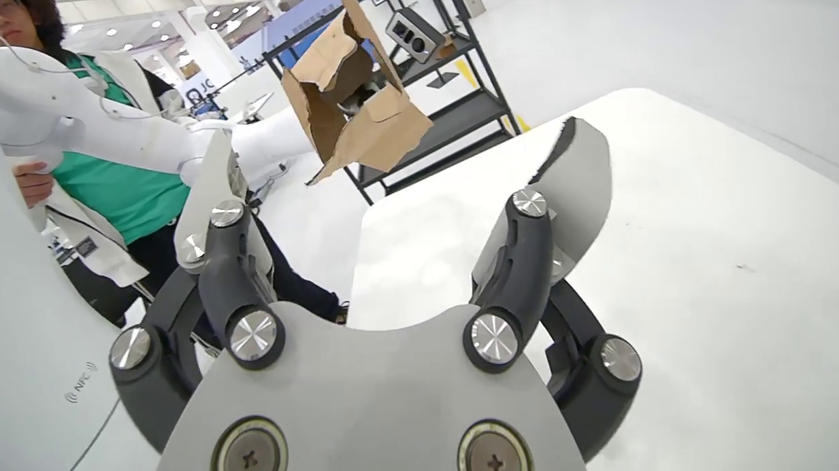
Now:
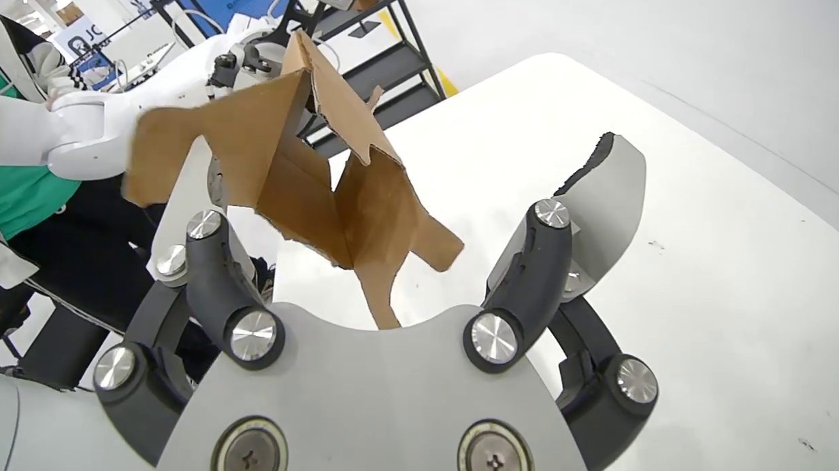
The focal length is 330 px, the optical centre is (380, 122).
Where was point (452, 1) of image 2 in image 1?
[530, 50]
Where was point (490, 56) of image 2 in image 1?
[571, 103]
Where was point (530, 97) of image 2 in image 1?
[606, 129]
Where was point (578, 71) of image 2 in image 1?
[658, 102]
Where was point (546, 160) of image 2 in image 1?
[623, 187]
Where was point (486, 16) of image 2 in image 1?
[566, 64]
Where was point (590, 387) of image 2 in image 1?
on the gripper
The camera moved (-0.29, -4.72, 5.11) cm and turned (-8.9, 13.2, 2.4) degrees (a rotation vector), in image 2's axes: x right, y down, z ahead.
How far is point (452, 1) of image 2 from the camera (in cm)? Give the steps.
Same point in image 1: (530, 50)
Lens distortion: small
With the camera's turn undone = (530, 50) rotated by (8.9, -13.2, -2.4) degrees = (446, -3)
Shift in x = 446 - 452 = -6 px, too small to triangulate
Depth ≈ 272.0 cm
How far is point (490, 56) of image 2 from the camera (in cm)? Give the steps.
Same point in image 1: (571, 103)
Lens distortion: too large to triangulate
Depth ≈ 187.4 cm
